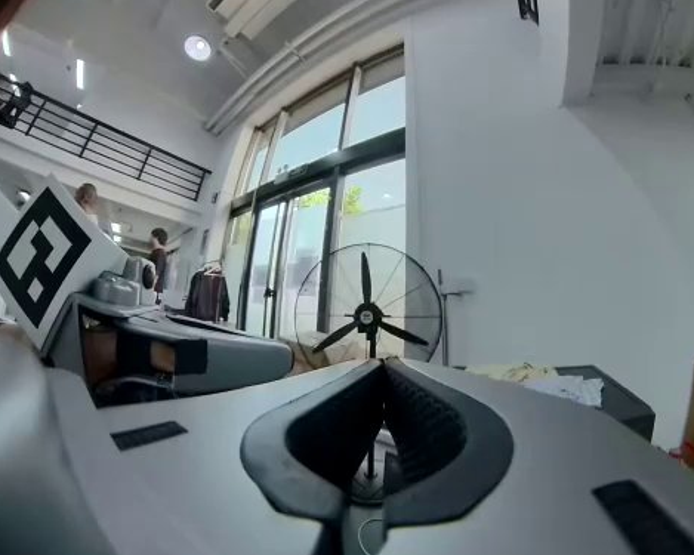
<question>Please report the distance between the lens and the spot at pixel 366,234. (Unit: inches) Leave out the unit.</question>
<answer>76.1</answer>
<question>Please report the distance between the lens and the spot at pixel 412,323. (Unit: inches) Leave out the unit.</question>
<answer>44.0</answer>
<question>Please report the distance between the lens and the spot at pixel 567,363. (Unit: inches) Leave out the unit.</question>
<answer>28.9</answer>
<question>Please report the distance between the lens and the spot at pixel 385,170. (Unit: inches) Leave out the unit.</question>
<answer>74.7</answer>
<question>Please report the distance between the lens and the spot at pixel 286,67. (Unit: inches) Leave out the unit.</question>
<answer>99.9</answer>
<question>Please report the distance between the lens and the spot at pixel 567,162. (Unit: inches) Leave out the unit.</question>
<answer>29.7</answer>
